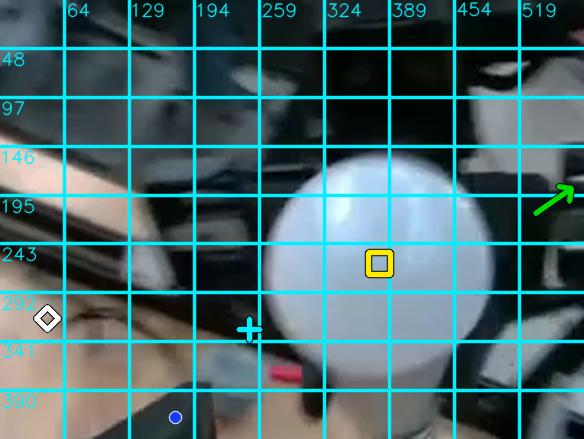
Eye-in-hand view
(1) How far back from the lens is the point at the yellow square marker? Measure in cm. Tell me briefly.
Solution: Estimated at 14.7cm.
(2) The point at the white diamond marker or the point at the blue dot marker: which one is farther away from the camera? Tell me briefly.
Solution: The point at the white diamond marker is the farther one.
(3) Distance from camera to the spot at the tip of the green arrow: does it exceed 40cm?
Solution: Nope.
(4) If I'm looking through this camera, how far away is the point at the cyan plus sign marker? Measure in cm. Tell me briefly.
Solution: Estimated at 68.9cm.
